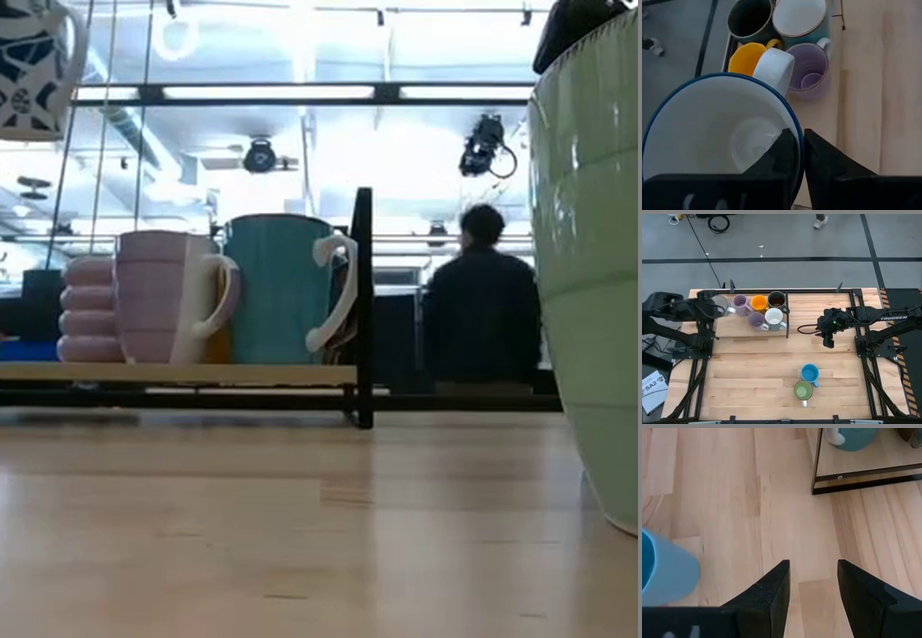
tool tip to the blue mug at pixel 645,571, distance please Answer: The blue mug at pixel 645,571 sits 26.6 cm from the gripper's fingertips.
